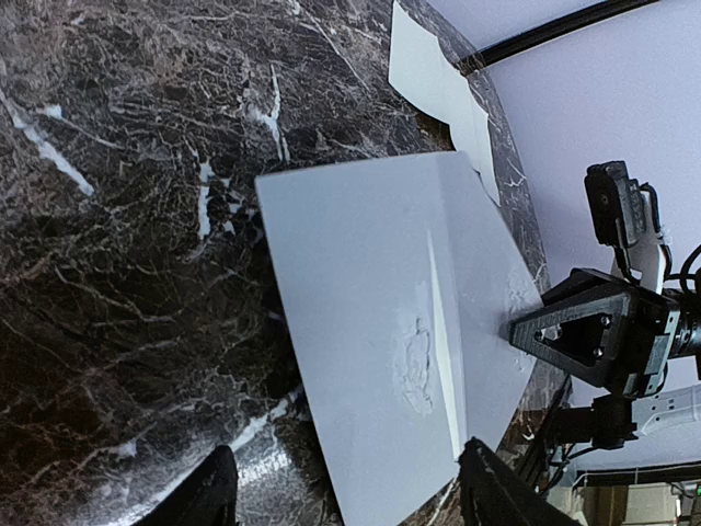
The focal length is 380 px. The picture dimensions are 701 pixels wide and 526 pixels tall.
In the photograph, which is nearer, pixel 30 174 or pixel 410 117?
pixel 30 174

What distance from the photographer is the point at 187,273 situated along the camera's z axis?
0.153m

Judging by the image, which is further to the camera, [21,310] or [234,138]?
[234,138]

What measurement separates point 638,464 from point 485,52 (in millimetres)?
1011

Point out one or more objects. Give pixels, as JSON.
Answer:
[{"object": "faint emblem", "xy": [414, 356]}]

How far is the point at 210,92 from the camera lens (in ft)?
0.584

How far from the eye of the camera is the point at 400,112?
32.8cm

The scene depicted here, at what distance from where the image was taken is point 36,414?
0.309 ft

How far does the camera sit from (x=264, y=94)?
206 mm

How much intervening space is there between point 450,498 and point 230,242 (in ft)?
0.888

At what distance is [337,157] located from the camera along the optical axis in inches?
9.61

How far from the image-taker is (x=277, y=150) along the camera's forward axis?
206 millimetres

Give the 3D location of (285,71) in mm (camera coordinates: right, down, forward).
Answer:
(-37, -127, 224)

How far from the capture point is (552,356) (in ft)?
0.666

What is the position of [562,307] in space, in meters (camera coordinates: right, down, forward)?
(0.133, 0.026, 0.198)

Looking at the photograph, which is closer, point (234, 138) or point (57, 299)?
point (57, 299)

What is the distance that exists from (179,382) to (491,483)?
122 mm

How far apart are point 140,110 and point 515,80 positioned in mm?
845
